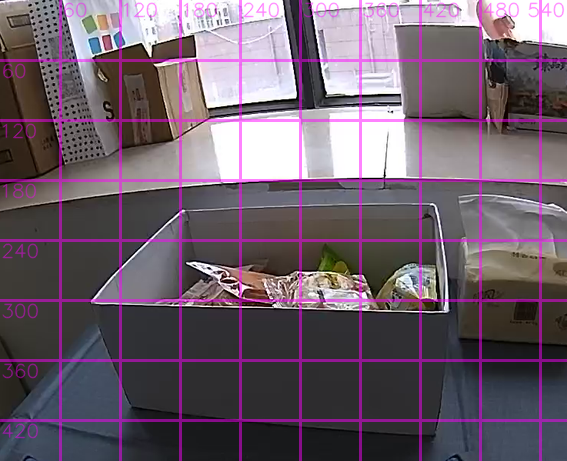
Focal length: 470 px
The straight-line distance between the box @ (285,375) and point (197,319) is 8 cm.
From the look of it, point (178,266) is 53 cm from the camera.
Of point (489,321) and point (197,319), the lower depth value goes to point (197,319).
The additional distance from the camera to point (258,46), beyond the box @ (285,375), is 73 cm.
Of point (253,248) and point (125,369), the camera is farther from point (253,248).
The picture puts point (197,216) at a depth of 55 cm.
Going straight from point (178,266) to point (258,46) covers 74 cm.
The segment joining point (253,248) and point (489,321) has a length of 27 cm.
